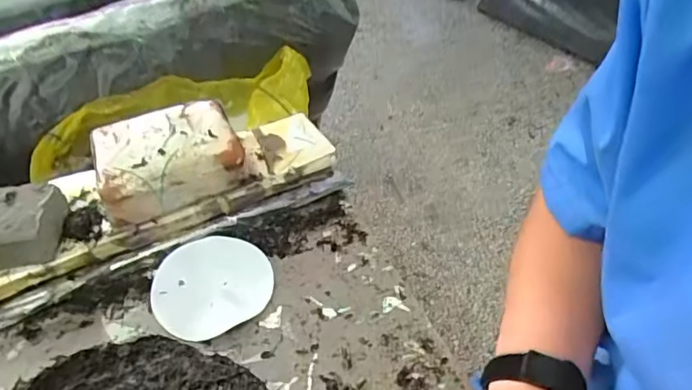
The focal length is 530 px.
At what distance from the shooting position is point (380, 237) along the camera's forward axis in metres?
1.418

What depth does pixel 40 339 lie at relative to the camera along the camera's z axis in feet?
1.631

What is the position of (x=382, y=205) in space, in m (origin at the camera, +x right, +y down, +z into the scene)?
(0.102, 0.030, 1.484)

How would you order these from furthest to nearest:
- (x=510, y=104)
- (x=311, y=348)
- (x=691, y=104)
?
(x=510, y=104), (x=311, y=348), (x=691, y=104)

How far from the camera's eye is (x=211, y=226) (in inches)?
22.51

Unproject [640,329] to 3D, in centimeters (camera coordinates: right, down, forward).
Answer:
(16.1, 7.4, 29.0)

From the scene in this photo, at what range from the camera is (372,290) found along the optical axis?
0.530m

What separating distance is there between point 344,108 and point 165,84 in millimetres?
1067

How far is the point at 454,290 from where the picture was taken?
1288 millimetres

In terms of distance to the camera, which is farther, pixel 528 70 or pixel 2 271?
pixel 528 70

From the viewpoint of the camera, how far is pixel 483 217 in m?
1.445

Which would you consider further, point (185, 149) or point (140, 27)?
point (140, 27)

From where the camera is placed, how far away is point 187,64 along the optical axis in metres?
0.865

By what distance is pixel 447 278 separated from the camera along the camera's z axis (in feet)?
4.334

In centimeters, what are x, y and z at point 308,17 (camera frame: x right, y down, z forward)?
(-6.0, -28.7, 85.6)

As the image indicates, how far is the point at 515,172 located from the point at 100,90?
3.858ft

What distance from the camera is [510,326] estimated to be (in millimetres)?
389

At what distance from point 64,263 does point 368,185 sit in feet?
3.543

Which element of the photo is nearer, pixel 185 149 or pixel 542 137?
pixel 185 149

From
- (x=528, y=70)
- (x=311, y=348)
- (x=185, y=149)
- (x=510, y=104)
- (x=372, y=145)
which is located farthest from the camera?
(x=528, y=70)

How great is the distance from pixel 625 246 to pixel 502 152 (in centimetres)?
139.1

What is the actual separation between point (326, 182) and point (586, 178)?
1.000 feet

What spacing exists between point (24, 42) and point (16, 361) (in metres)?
0.466
